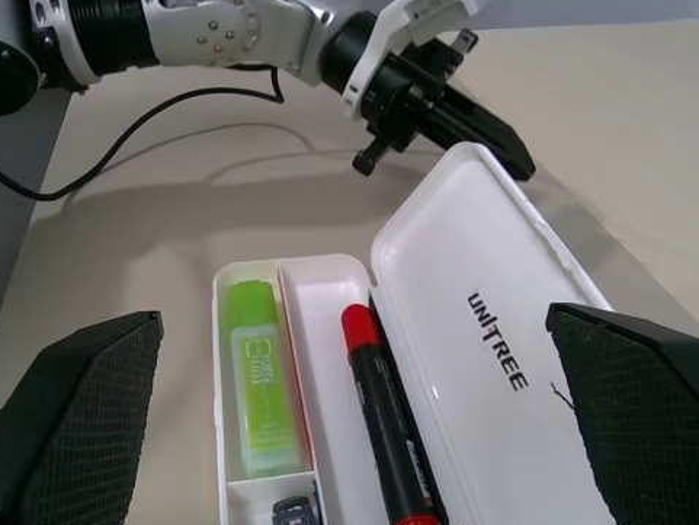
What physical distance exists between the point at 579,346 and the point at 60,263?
0.320 metres

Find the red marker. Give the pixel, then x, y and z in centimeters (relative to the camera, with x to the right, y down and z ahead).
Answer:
(387, 421), at (1.6, 6.7, 24.1)

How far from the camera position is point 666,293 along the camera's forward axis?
333 millimetres

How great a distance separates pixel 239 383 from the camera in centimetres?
25.6

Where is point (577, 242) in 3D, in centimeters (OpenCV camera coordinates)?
(14.1, -1.2, 36.7)

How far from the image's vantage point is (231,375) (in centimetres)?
26.6

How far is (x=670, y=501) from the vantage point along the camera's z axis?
7.3 cm

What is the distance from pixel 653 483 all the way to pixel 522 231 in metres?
0.161

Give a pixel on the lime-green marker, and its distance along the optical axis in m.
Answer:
(259,387), 0.250 m

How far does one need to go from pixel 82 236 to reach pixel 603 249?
12.88 inches

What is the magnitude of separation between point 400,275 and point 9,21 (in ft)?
0.806

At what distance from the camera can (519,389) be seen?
0.214 meters

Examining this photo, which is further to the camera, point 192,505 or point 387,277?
point 387,277

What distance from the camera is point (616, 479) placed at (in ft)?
0.275

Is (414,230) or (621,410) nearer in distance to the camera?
(621,410)

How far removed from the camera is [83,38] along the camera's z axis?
0.314 m

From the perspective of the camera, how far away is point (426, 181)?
0.281m

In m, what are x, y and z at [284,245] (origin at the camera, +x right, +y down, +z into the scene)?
(-0.041, -0.010, 0.351)

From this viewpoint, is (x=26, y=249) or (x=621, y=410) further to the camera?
(x=26, y=249)
